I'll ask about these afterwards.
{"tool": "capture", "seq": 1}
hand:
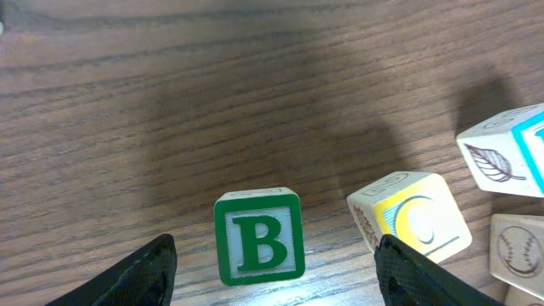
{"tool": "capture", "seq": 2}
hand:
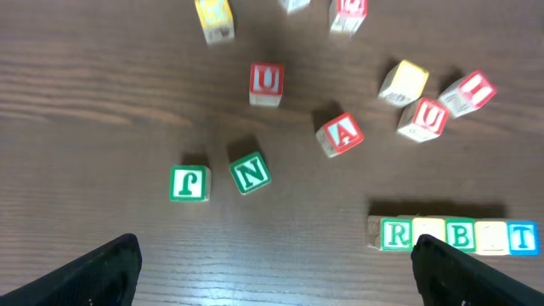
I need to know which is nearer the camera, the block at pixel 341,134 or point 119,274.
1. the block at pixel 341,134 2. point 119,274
2
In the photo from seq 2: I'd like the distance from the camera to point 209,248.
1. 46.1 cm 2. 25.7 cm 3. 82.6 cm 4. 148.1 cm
2
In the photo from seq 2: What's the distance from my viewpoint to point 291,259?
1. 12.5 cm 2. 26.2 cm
2
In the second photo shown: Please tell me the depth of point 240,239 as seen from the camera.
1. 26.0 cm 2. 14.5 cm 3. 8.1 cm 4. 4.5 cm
1
